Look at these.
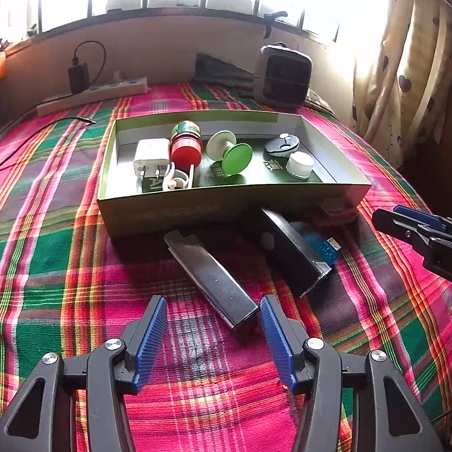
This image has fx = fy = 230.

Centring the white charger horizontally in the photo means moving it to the right.
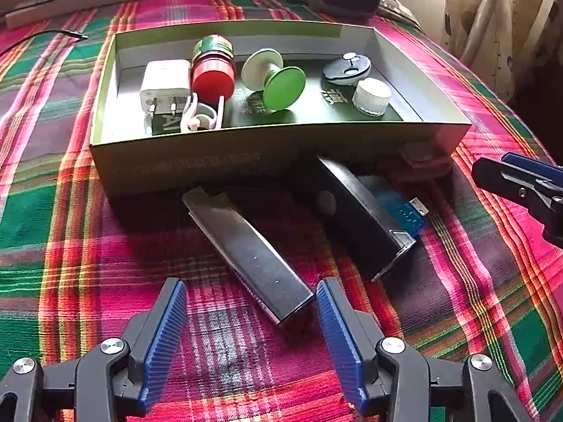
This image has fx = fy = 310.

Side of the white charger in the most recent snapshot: left.
